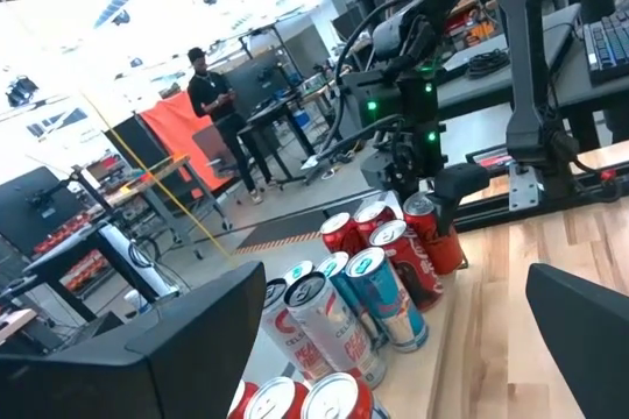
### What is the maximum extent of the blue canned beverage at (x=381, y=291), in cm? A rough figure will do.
about 14 cm

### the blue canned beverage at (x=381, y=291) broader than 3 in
no

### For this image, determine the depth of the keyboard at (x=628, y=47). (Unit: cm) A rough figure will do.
about 83 cm

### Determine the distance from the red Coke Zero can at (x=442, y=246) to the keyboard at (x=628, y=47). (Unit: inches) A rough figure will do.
about 28 in

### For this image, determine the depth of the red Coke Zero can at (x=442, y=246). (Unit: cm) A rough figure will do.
about 54 cm

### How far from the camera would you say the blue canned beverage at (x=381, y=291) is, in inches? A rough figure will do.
about 17 in

